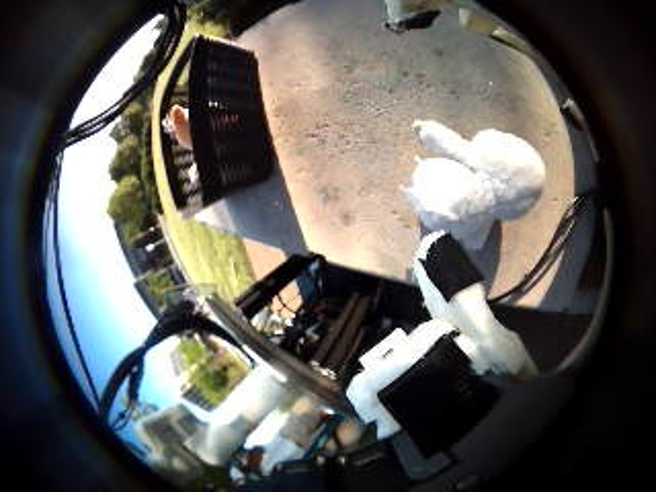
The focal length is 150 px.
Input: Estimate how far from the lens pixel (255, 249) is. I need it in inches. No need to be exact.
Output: Close to 60 in.
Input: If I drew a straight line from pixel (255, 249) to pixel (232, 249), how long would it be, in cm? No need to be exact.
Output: That's roughly 57 cm.
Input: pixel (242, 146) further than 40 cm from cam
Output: no
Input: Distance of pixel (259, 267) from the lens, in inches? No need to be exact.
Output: Looks like 65 in.
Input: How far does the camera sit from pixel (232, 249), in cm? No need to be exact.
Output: Around 183 cm.
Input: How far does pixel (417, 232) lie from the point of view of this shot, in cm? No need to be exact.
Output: Its depth is about 20 cm.
